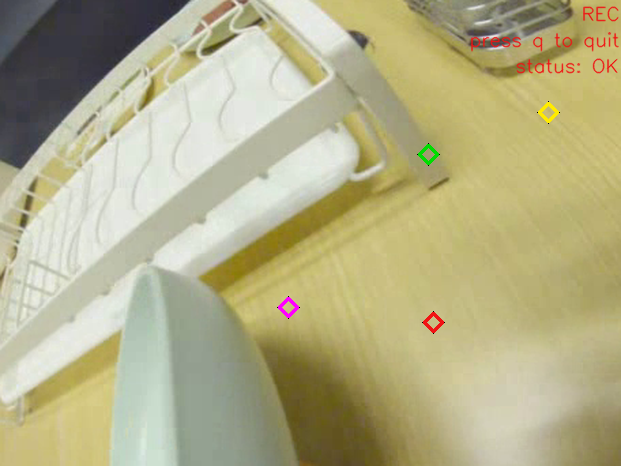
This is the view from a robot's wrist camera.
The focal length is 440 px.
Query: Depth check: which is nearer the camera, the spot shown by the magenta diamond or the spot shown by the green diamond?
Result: the spot shown by the green diamond
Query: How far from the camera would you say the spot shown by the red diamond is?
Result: 17.2 cm
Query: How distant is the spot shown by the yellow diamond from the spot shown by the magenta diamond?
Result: 17.6 cm
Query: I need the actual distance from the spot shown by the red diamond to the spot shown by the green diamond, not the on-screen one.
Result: 8.1 cm
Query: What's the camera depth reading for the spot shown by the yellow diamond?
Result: 18.8 cm
